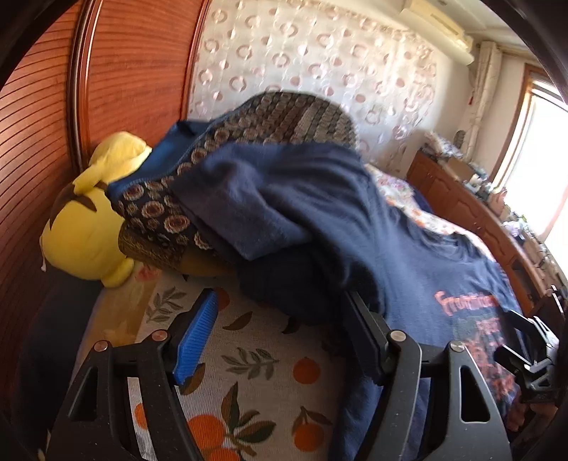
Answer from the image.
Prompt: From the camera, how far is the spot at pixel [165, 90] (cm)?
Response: It's 65.9 cm away.

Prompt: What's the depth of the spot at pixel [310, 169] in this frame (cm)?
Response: About 15.1 cm from the camera.

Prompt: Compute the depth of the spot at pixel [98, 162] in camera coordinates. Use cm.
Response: Its depth is about 29.9 cm.

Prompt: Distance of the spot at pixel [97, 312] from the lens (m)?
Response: 0.298 m.

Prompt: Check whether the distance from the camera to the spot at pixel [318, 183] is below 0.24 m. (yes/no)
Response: Yes.

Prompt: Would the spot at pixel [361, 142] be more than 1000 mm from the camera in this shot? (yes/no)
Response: Yes.

